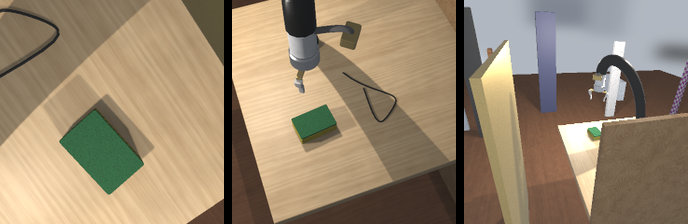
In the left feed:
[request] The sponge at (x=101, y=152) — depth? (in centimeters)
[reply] 39.6 centimeters.
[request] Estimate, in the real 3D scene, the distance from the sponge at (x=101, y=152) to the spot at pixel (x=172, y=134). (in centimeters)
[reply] 12.0 centimeters.
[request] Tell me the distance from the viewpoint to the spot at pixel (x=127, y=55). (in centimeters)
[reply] 42.2 centimeters.
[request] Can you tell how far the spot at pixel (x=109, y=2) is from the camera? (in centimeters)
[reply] 41.5 centimeters.
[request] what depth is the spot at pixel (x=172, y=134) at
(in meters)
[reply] 0.434 meters.
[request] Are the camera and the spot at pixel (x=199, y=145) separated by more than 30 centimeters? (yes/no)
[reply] Yes.
